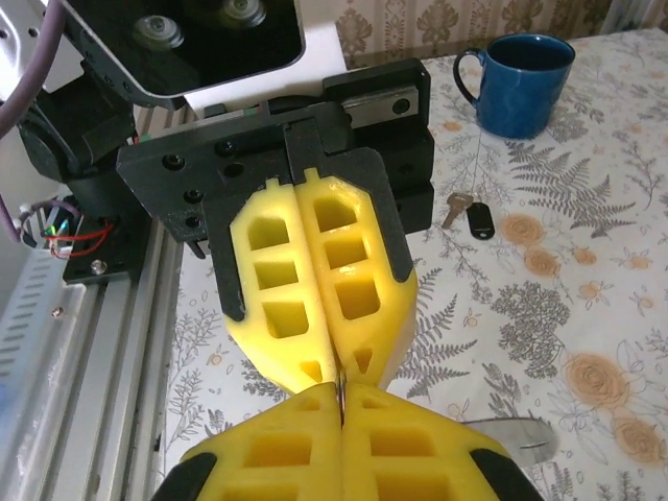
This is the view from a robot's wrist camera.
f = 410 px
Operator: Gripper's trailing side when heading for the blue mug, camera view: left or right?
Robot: Left.
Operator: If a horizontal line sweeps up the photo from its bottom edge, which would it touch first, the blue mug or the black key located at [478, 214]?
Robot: The black key.
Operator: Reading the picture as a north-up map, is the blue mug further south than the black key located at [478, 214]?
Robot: No.
